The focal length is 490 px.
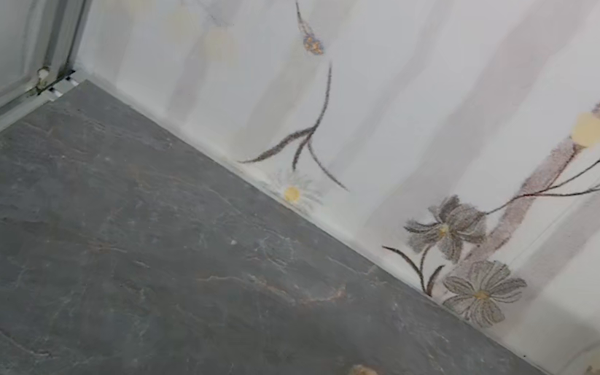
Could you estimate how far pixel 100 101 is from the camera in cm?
54.5

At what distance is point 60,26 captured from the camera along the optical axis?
535mm

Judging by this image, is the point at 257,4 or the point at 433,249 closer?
the point at 257,4

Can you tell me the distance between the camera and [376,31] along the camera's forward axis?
50.1 centimetres

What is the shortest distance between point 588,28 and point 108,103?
506 mm

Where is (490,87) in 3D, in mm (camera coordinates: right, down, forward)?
(207, -101, 513)

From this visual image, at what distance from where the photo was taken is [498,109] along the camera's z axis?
522mm

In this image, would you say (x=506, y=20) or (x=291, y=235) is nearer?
(x=506, y=20)

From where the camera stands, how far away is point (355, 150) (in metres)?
0.58

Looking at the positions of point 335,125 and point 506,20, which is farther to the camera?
point 335,125

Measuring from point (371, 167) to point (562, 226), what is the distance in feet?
0.79

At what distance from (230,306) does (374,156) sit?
237mm

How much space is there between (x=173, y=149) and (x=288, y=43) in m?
0.17

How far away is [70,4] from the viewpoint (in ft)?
1.72

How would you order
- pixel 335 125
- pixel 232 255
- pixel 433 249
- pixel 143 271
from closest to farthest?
pixel 143 271, pixel 232 255, pixel 335 125, pixel 433 249

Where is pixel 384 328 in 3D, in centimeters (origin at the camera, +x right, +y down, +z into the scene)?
(9.8, 14.8, 54.9)

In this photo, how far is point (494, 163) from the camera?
0.55 metres

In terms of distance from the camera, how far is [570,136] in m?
0.52

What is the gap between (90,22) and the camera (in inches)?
21.39

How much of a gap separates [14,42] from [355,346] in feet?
1.50

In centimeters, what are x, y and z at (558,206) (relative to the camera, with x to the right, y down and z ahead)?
(30.9, 2.1, 56.1)

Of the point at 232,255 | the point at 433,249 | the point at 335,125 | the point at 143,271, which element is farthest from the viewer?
the point at 433,249

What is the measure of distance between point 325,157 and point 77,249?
285 millimetres
